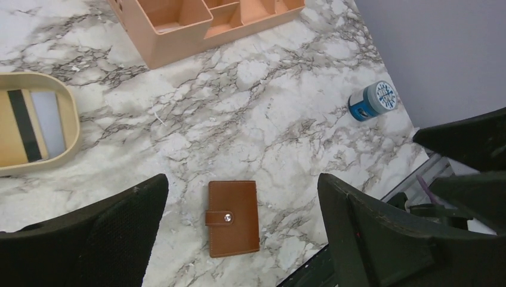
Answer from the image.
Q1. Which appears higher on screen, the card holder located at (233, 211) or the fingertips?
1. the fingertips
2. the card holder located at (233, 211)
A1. 1. the fingertips

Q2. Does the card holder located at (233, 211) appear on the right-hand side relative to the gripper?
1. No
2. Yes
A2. 1. No

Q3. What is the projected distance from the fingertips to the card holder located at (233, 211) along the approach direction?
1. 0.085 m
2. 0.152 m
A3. 1. 0.085 m

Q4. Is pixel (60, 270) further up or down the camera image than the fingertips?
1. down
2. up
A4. 1. down

